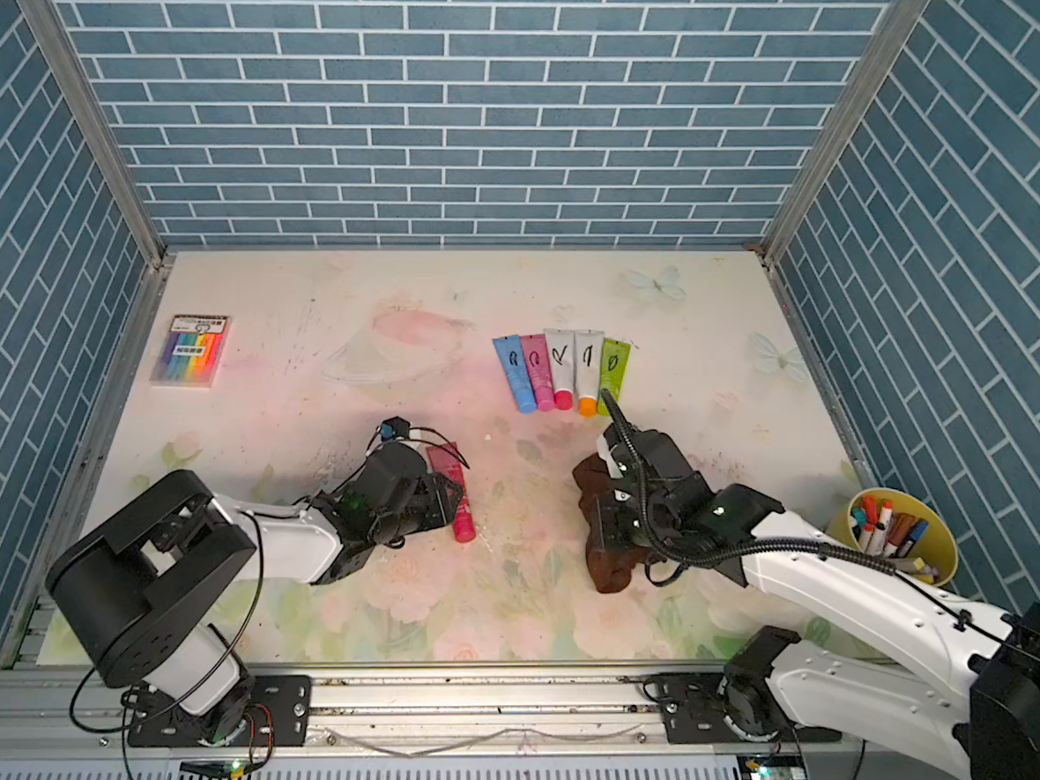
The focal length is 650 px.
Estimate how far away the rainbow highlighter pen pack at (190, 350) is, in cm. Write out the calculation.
Edges: (181, 387), (199, 314)
Real size ≈ 12.5 cm
Size in the image = √((199 - 181)² + (387 - 314)²) = 75 px
Depth = focal length × real size / size in the image = 650 × 12.5 / 75 = 108.3 cm
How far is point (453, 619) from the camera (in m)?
0.824
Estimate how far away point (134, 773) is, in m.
0.717
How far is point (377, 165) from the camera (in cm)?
112.2
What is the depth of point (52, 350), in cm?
94.9
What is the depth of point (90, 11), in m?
0.914
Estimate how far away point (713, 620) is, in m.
0.823
